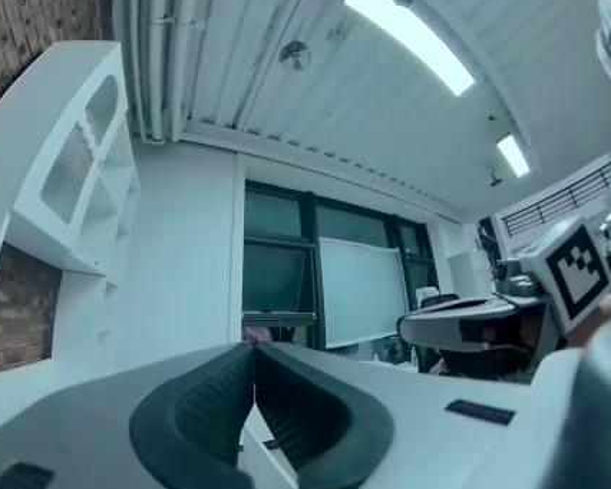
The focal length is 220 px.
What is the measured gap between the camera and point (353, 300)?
2.625 metres

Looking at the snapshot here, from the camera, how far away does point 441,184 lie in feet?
11.051

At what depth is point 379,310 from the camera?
9.342ft

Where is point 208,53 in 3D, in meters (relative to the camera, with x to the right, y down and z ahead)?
(-0.630, -1.426, 1.154)

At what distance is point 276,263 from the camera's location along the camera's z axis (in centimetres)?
226.3

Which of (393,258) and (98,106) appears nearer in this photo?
(98,106)

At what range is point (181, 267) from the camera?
137.2 centimetres

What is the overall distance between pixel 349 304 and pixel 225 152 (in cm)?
217.2

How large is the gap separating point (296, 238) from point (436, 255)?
2.922 meters

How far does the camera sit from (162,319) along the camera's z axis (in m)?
1.191

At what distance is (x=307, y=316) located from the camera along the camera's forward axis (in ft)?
7.039

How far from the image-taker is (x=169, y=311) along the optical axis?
1.235m

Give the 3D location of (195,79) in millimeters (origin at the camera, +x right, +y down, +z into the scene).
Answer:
(-817, -1359, 1324)

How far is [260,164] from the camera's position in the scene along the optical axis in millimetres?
2116

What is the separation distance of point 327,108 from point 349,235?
1.663 metres

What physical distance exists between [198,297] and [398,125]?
253.6 cm

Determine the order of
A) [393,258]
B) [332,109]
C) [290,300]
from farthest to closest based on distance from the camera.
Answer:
1. [393,258]
2. [290,300]
3. [332,109]

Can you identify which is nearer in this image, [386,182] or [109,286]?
[109,286]

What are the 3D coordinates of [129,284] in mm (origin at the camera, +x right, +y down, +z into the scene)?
(-1149, 282, 1114)

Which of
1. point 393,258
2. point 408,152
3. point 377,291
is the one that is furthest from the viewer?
point 393,258

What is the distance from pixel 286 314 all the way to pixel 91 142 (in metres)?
1.951

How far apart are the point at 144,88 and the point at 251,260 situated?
1.751 meters

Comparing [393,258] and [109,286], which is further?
[393,258]
